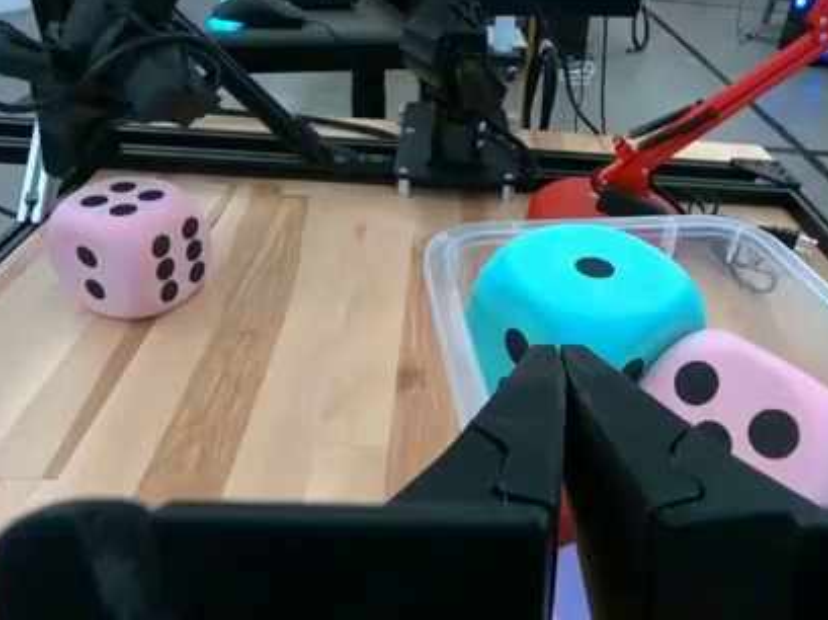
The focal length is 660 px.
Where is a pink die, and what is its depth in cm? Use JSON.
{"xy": [128, 234], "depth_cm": 43.4}
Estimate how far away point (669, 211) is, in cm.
59.9
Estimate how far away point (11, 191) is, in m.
0.649
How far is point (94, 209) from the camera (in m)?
0.443
